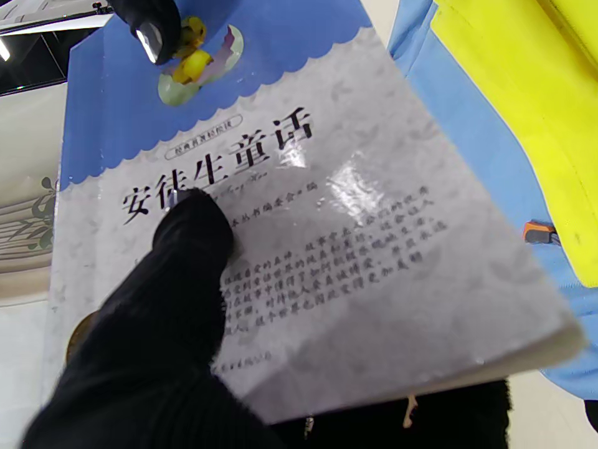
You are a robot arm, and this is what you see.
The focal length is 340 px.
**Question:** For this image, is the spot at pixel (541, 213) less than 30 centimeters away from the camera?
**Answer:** Yes.

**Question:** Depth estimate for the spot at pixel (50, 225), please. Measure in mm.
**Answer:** About 714 millimeters.

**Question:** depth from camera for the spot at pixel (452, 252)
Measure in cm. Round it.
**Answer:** About 8 centimeters.

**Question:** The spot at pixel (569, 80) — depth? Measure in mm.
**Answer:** About 203 millimeters.

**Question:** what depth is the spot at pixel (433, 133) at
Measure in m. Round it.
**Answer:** About 0.10 meters.

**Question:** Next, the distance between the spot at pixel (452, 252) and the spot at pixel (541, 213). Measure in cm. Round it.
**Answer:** About 21 centimeters.

